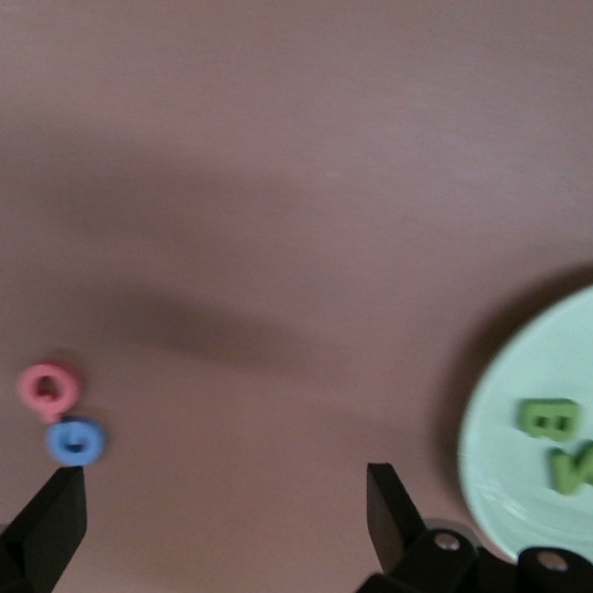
distance left right from fingers to the pale green plate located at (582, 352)? (in meters) Use a full sentence.
Taken left-right from the claw, the pale green plate is located 0.196 metres to the right.

Quick check: fingertips to the pale green plate, along the approach axis, how far? (in meters) Use a full sentence.
The pale green plate lies ahead of the gripper tips, along the gripper axis, by 0.106 metres.

